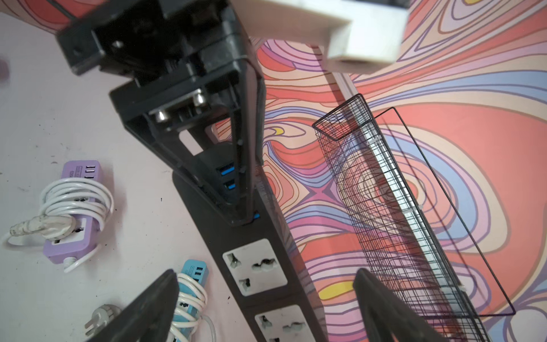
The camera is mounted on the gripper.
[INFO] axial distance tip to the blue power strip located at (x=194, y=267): 8in
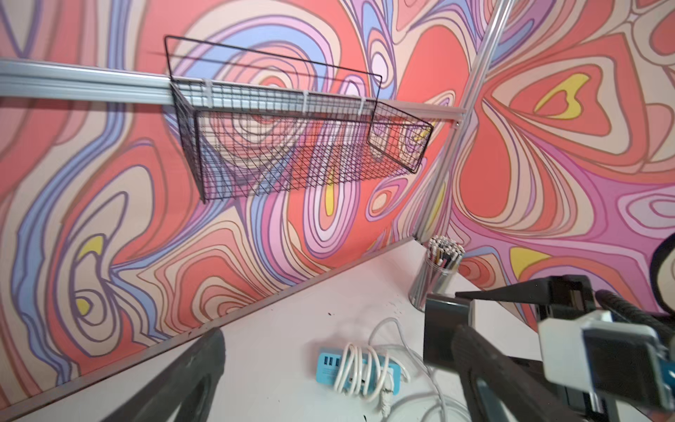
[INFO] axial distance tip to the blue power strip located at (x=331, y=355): 9in
